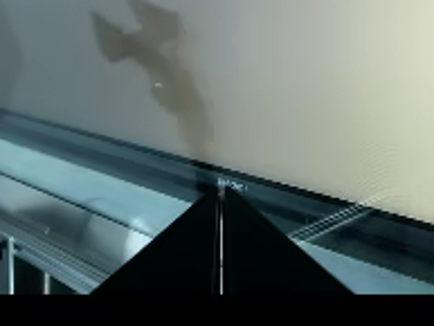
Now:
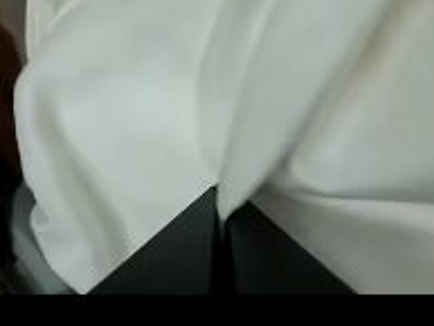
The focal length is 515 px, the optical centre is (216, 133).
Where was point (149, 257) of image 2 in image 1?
on the gripper
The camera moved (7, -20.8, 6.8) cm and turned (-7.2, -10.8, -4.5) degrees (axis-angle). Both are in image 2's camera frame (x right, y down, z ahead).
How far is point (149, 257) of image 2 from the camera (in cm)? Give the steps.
In image 1: it moves with the camera, so can't triangulate
Estimated depth ≈ 13.8 cm
